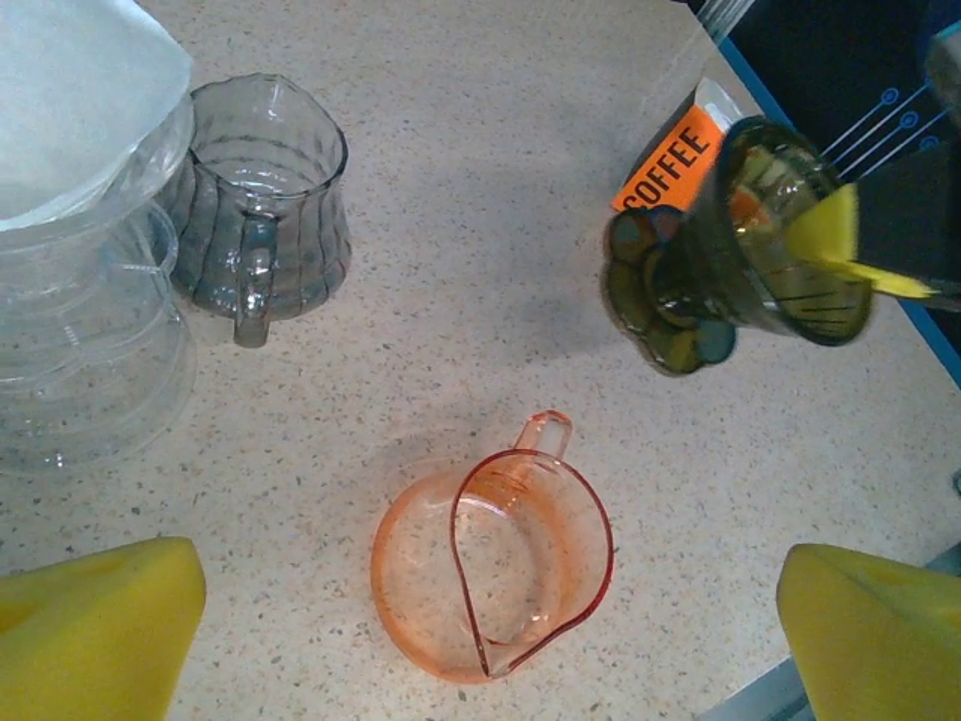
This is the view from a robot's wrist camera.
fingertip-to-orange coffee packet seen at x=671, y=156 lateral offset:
14.0 cm right.
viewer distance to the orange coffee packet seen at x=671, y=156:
45.2 cm.
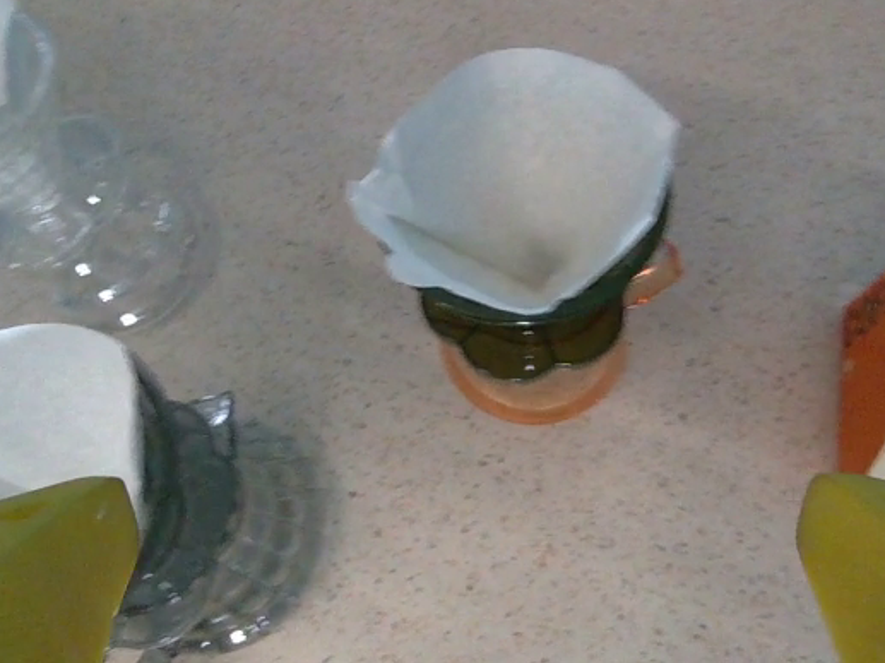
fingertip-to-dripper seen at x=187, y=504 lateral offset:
8.4 cm left.
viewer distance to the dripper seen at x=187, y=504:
20.6 cm.
